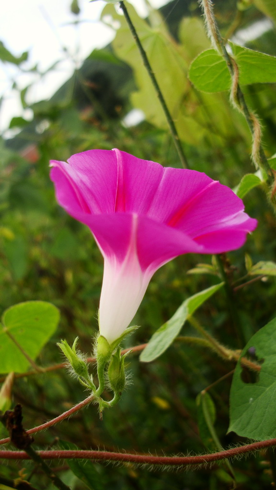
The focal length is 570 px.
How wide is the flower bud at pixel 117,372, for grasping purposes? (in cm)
0.4 cm
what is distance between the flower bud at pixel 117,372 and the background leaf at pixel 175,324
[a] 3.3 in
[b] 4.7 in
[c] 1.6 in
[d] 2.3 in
c
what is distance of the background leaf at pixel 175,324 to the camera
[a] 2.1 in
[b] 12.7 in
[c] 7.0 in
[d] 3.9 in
c
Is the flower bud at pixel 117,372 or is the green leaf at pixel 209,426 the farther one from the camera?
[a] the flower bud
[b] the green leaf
b
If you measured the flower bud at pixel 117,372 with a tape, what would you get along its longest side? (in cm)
1.1 cm
